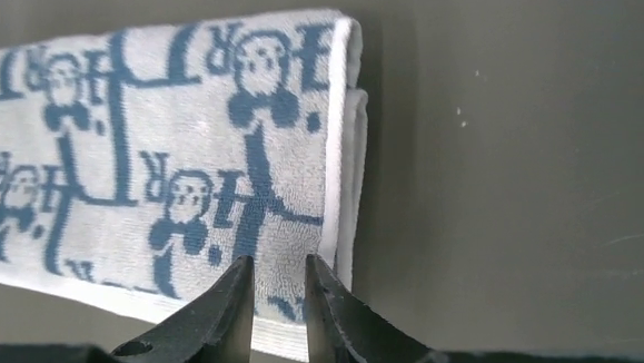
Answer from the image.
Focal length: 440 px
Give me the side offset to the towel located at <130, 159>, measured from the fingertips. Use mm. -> Probably 70 millimeters to the left.
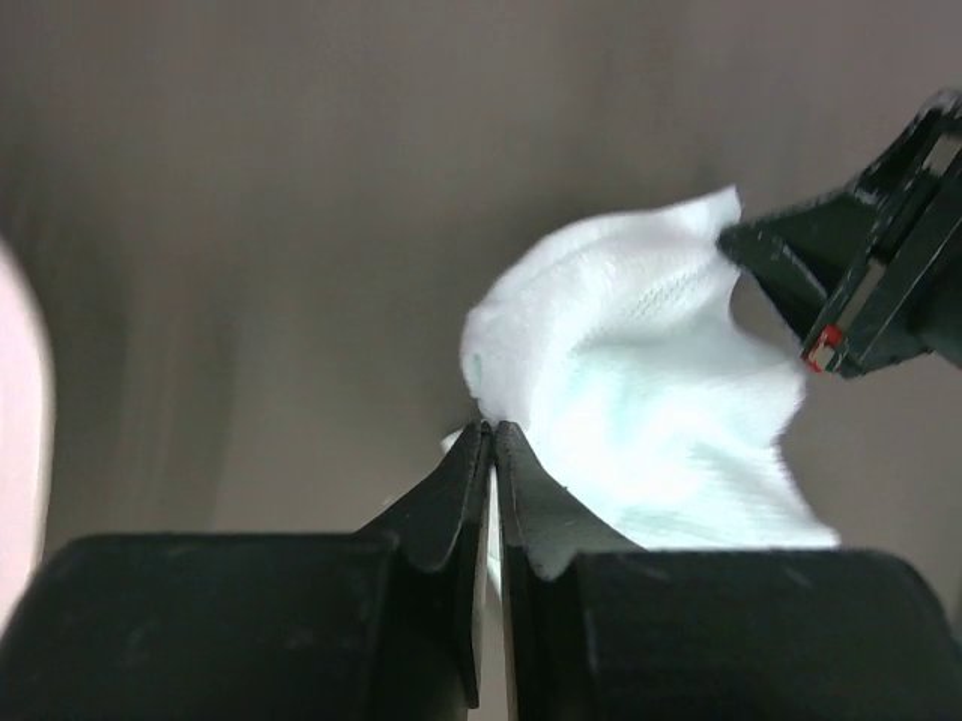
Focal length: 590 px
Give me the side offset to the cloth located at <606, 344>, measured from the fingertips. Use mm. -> Probably 52 millimeters to the right.
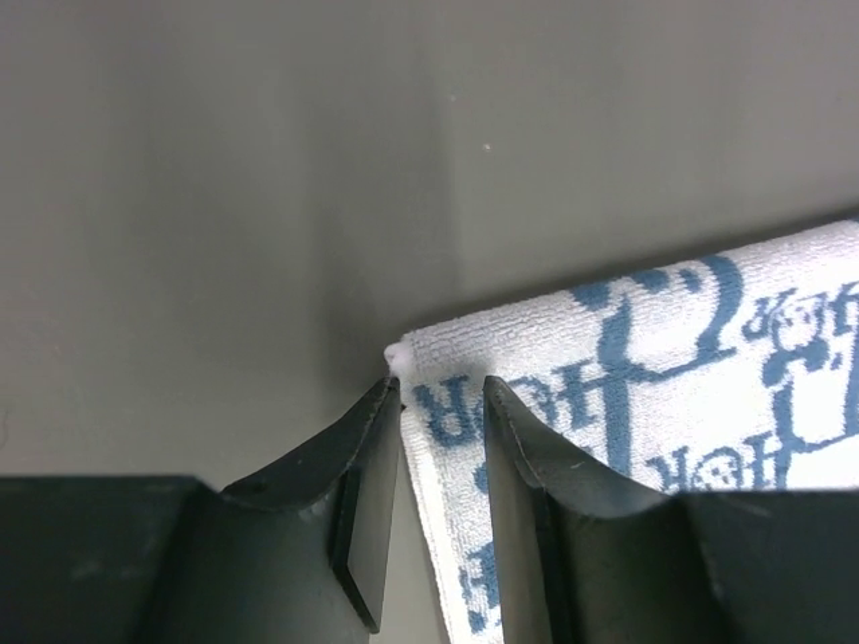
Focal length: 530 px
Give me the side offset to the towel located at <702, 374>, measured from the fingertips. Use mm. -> Probably 91 millimeters to the right.
